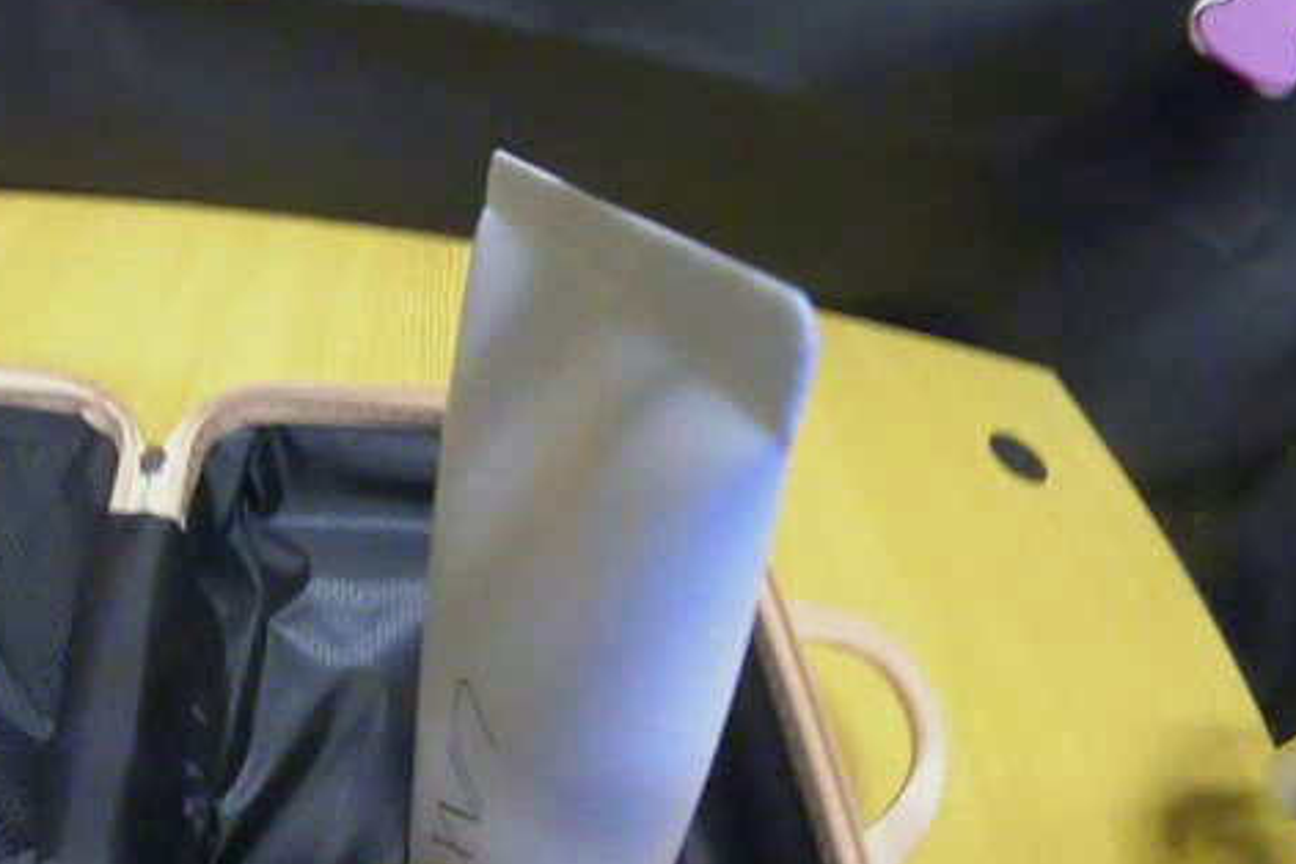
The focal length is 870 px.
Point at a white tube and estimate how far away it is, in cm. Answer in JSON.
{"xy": [636, 348], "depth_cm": 6.8}
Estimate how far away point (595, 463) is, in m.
0.072
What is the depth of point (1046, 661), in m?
0.417
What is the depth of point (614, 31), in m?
0.423
